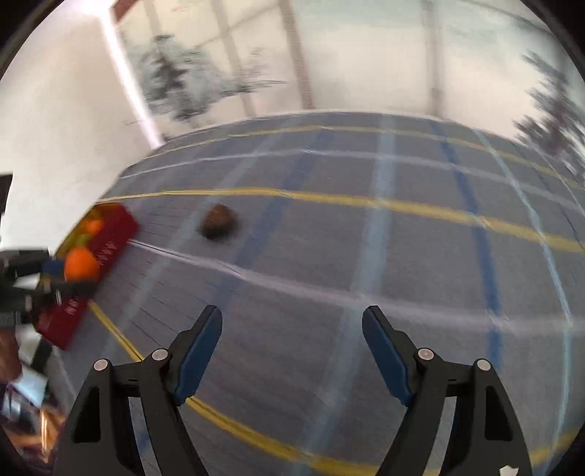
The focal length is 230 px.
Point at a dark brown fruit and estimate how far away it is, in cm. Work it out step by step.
Pixel: (220, 222)
Endpoints: (208, 239), (230, 209)
Size in the image = √((230 - 208)² + (239 - 209)²) = 37 px
Physical size ≈ 3.7 cm
Distance = focal length · physical size / size in the image = 230 · 3.7 / 37 = 23.0 cm
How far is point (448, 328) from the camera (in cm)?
11.5
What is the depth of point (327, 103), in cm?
73.4
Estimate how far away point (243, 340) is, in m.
0.14
